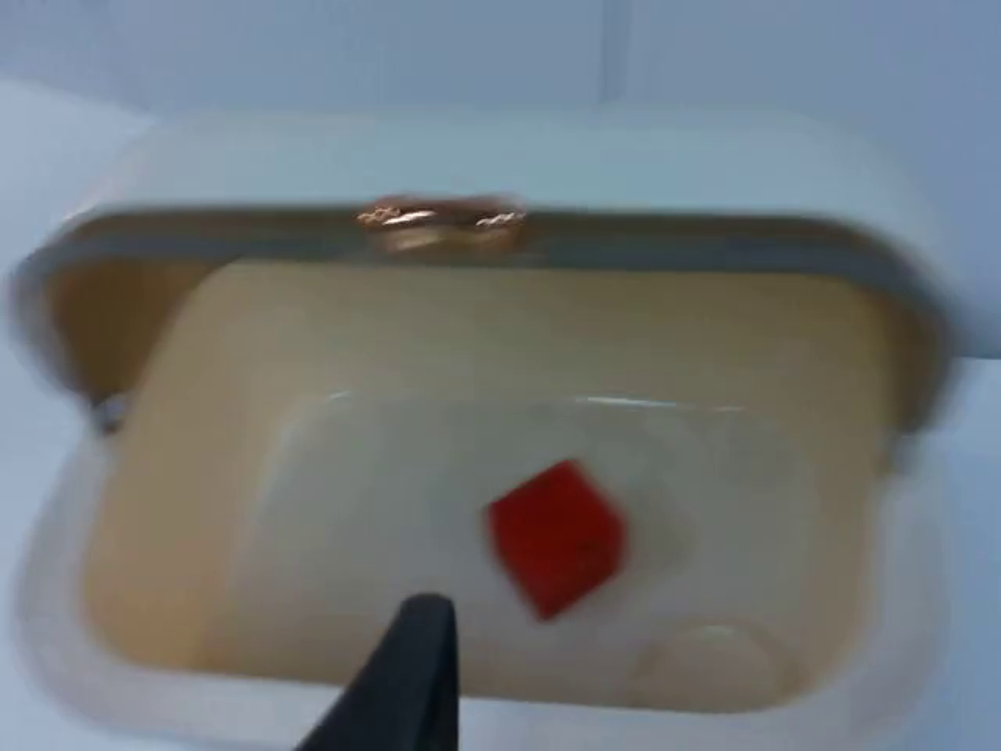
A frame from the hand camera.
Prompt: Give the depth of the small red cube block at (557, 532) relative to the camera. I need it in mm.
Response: 467 mm

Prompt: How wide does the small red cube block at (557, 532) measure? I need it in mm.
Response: 60 mm

